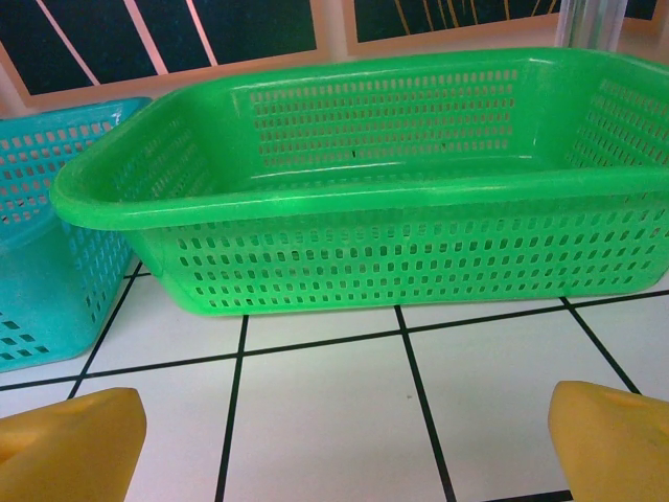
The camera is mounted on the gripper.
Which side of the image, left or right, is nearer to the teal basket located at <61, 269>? left
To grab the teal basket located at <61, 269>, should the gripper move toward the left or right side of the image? left
